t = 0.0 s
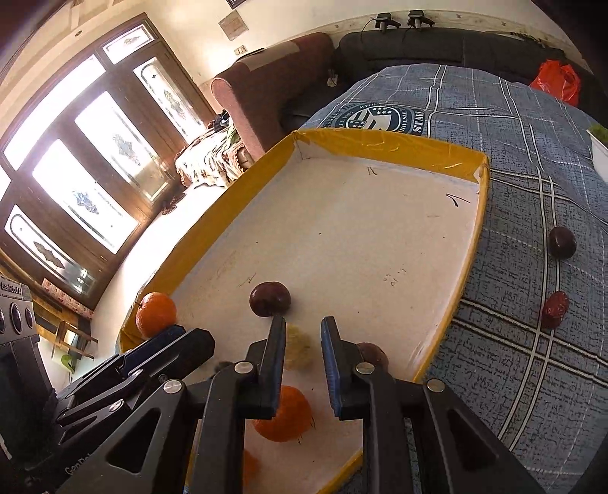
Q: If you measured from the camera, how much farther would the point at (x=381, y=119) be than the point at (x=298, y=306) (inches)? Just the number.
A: 4.1
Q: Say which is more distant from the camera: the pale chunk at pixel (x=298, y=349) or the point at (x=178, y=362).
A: pale chunk at pixel (x=298, y=349)
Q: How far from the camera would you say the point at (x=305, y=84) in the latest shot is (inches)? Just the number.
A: 45.2
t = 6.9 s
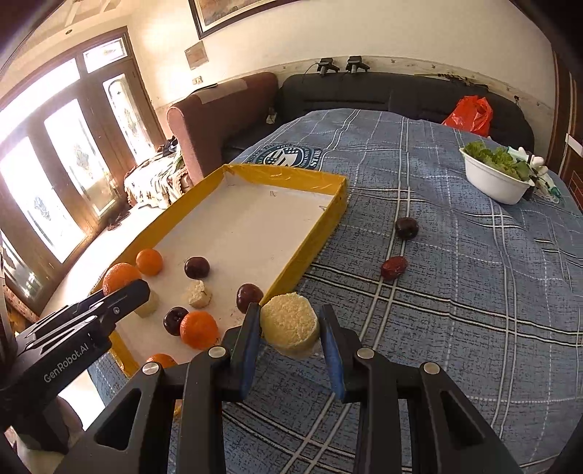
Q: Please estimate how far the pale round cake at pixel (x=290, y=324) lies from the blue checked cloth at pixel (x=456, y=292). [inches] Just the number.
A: 7.2
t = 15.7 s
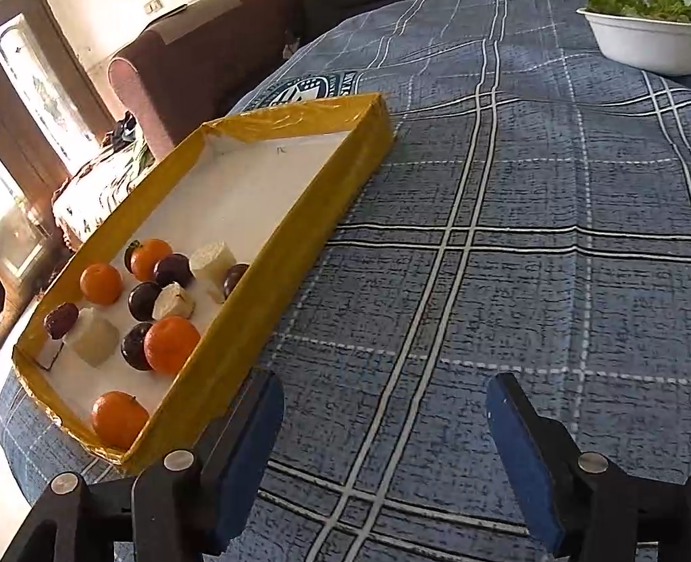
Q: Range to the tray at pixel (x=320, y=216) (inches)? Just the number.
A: 10.0
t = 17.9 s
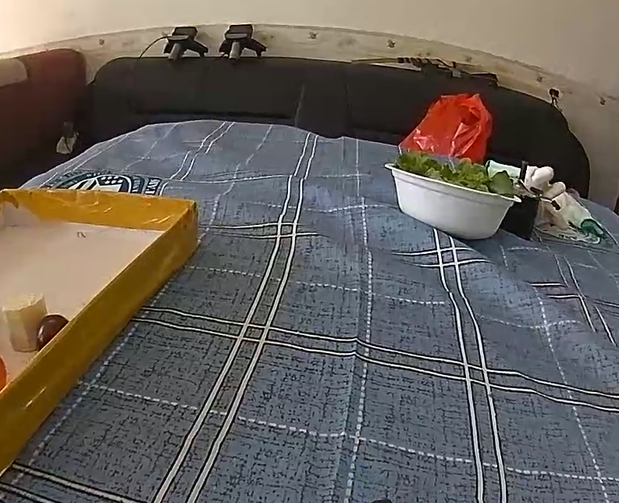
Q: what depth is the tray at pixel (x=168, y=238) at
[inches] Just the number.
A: 13.9
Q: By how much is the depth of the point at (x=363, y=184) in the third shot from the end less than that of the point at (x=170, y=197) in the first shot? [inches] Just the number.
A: 90.8
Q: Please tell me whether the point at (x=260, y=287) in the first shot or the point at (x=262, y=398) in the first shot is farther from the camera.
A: point at (x=260, y=287) in the first shot
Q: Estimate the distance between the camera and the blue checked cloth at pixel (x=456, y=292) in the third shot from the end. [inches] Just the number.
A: 6.9
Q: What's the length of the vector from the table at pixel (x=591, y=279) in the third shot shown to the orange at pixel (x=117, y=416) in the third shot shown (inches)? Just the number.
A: 10.0
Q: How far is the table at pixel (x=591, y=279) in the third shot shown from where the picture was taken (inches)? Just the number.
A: 7.1
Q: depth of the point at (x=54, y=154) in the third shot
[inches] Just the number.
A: 98.1
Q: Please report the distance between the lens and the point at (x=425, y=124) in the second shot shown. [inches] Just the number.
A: 18.1
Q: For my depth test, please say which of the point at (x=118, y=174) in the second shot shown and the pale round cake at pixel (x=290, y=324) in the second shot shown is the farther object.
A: point at (x=118, y=174) in the second shot shown
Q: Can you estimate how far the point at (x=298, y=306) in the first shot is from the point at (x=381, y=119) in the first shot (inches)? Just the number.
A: 11.3
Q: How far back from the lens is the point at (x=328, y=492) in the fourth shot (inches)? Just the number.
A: 8.0
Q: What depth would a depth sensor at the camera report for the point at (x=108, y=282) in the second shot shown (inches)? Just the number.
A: 5.1
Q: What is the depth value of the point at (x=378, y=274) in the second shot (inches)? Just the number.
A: 8.4
